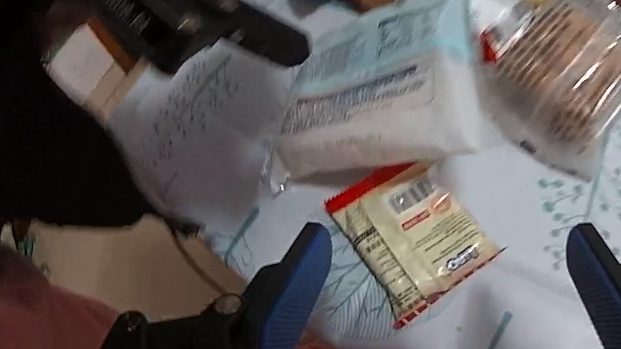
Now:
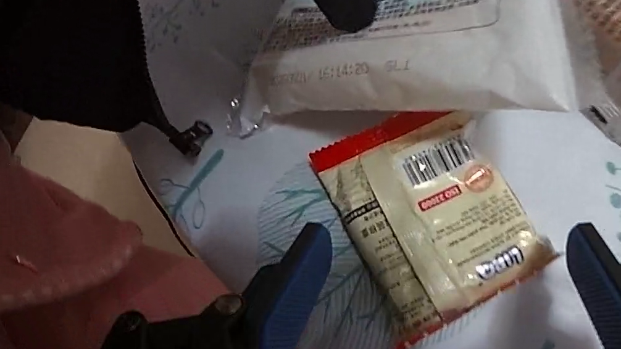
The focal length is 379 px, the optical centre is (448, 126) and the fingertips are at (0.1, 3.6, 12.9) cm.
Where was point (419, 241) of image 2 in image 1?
[405, 250]
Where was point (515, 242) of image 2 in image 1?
[470, 243]
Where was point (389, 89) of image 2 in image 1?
[371, 152]
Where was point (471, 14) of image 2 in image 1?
[416, 96]
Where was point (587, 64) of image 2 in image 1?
[511, 113]
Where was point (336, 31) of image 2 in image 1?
[331, 116]
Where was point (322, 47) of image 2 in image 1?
[323, 128]
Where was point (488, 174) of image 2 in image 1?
[447, 200]
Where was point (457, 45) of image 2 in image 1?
[409, 119]
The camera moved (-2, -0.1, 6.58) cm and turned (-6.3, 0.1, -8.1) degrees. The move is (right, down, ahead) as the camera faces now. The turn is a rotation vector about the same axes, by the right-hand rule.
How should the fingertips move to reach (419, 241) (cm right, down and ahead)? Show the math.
Same point in image 1: (405, 250)
Lens distortion: too large to triangulate
Estimated depth ~ 13.2 cm
Right of the camera = (x - centre x) * depth / focal length = (419 - 448) * 13.2 / 379 = -1.0 cm
Down from the camera = (y - centre y) * depth / focal length = (241 - 126) * 13.2 / 379 = 4.0 cm
From the fingertips = (right, down, depth) - fingertips = (-1.0, 4.0, 13.2) - (0.1, 3.6, 12.9) = (-1.1, 0.4, 0.3) cm
Between the fingers? yes
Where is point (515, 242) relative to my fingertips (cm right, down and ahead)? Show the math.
Same point in image 1: (470, 243)
Lens distortion: small
With the camera's turn undone = (470, 243) rotated by (6.3, -0.1, 8.1) degrees = (455, 201)
Parallax in x = 455 - 515 = -60 px
Pixels from centre = 455 - 448 = 7 px
Depth = (focal length * move right - pixels from centre * move ahead) / parallax = (379 * (-2) - 7 * 6.58) / (-60) = (-758 - 46.06) / (-60) = -804.06 / (-60) = 13.4 cm
Right of the camera ~ 2.5 cm
Down from the camera ~ 4.3 cm
From the fingertips = (right, down, depth) - fingertips = (2.5, 4.3, 13.4) - (0.1, 3.6, 12.9) = (2.4, 0.7, 0.5) cm
Between the fingers? maybe
